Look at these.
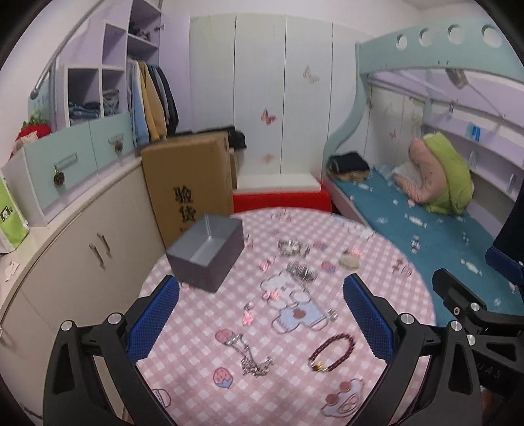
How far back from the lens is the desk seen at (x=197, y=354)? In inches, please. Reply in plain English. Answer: It's about 9.1 inches away.
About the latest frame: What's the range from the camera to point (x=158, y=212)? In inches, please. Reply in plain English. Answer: 42.1 inches.
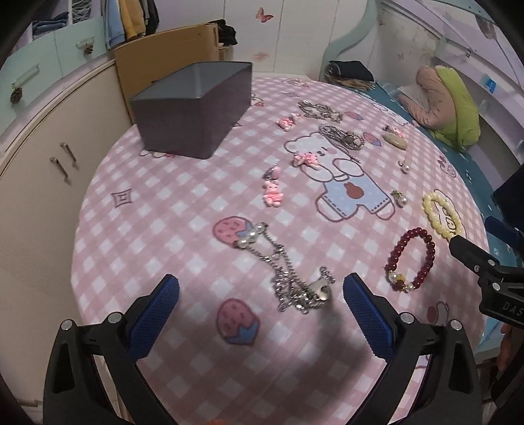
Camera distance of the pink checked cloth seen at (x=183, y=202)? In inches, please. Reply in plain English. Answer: Roughly 6.4 inches.
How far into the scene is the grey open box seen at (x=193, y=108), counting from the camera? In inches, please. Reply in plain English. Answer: Roughly 5.7 inches.
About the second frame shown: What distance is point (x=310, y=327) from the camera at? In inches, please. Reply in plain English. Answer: About 4.5 inches.
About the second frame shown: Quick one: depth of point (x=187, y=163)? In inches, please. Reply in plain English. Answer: Maybe 7.4 inches.
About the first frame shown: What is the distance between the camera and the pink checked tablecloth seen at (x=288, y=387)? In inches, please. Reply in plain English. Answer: Its depth is about 7.6 inches.
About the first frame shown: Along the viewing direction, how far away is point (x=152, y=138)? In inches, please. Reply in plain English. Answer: 38.9 inches.
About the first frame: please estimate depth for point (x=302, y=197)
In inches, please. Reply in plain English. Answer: I'd estimate 58.3 inches.
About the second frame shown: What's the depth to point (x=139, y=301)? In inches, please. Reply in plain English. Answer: Roughly 3.0 inches from the viewpoint.
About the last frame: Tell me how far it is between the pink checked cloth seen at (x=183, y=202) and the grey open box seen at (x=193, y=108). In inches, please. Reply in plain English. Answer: Just about 3.2 inches.
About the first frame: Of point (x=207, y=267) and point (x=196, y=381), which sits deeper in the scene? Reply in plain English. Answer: Point (x=207, y=267) is further.
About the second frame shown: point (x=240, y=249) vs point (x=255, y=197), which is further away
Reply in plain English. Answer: Point (x=255, y=197) sits farther back.
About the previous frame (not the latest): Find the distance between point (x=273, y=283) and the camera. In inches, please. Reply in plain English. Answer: That's 13.9 inches.
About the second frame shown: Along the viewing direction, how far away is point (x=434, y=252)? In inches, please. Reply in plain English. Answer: Depth: 5.6 inches.
